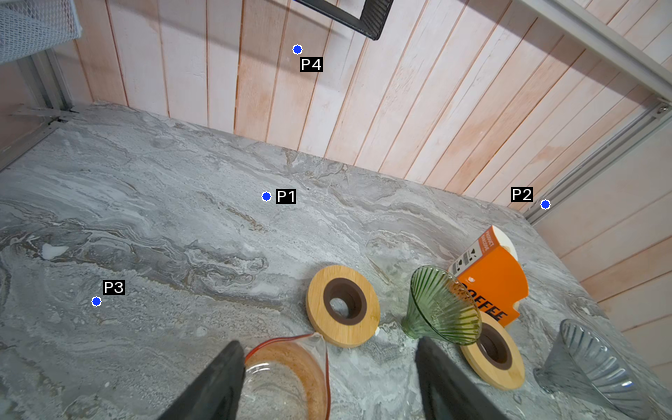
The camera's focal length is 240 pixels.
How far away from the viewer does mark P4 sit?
Roughly 41.7 centimetres from the viewpoint.
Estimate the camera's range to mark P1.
I'd estimate 41.5 centimetres.
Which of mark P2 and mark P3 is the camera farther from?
My answer is mark P2.
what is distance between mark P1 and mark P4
It comes to 25.0 centimetres.
